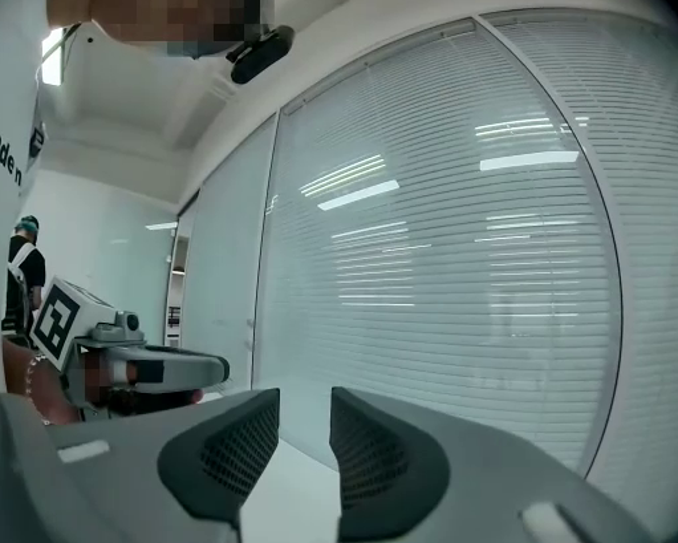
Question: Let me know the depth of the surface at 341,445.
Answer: Measured from the camera, the surface at 341,445 is 81mm away.

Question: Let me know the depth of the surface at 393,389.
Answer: Measured from the camera, the surface at 393,389 is 352mm away.

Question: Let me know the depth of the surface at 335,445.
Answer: Measured from the camera, the surface at 335,445 is 86mm away.

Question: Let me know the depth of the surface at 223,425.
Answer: Measured from the camera, the surface at 223,425 is 52mm away.

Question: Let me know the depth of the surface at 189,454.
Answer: Measured from the camera, the surface at 189,454 is 34mm away.

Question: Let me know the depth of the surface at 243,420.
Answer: Measured from the camera, the surface at 243,420 is 62mm away.

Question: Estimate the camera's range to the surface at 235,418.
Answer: From the viewpoint of this photo, the surface at 235,418 is 59mm away.

